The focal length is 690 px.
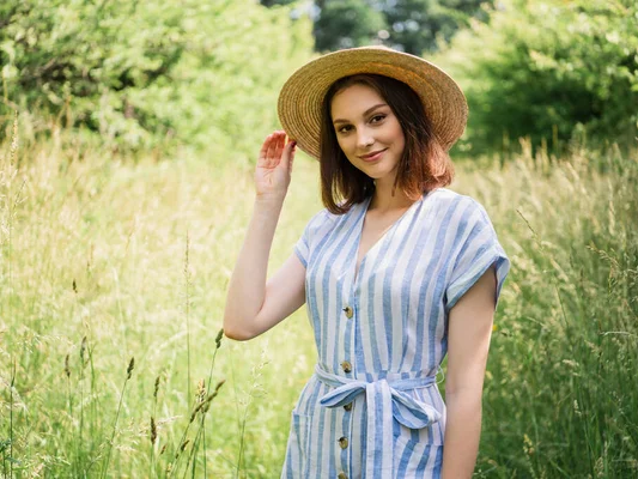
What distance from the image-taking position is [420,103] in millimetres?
1992

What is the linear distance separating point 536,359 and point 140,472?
65.4 inches

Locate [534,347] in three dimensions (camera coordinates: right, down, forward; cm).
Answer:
(93, 47, 298)

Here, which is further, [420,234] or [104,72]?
[104,72]

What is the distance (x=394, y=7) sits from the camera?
48.7 meters

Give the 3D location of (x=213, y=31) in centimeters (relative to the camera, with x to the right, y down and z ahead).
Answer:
(-130, -257, 852)

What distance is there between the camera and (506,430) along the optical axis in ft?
9.85

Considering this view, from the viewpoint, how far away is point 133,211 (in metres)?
3.75

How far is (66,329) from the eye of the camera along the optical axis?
2805 millimetres

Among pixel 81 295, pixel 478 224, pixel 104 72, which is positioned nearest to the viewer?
pixel 478 224

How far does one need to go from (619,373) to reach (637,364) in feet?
0.70

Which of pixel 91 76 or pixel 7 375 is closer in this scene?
pixel 7 375

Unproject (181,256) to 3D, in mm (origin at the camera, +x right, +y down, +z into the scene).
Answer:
(-707, 89, 3544)

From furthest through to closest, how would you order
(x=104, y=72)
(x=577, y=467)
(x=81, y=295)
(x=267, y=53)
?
(x=267, y=53), (x=104, y=72), (x=81, y=295), (x=577, y=467)

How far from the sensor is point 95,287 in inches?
117

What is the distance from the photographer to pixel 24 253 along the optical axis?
9.39 ft

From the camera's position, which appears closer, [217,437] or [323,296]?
[323,296]

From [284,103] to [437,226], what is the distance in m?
0.72

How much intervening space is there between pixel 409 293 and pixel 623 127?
7929 mm

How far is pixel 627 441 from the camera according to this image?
6.71 feet

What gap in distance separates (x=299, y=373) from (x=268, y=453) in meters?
0.79

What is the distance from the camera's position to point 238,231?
160 inches

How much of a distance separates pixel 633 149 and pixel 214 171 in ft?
13.3
